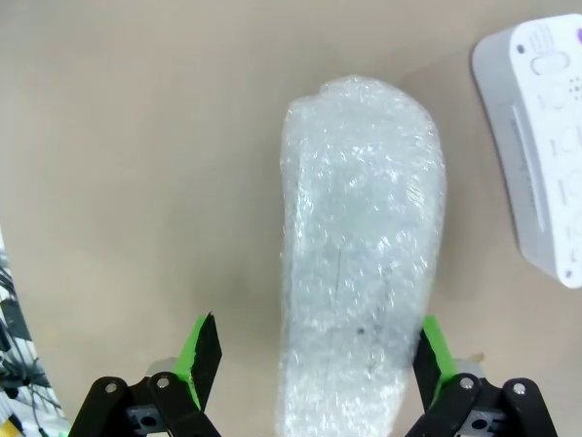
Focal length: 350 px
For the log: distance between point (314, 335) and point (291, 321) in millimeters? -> 10 mm
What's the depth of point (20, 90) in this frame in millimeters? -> 188 mm
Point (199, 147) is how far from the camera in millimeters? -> 188 mm
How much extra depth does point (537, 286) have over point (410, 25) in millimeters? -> 26 mm
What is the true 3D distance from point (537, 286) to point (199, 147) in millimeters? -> 227 mm
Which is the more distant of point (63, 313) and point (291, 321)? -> Point (63, 313)
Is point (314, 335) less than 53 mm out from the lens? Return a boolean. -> False
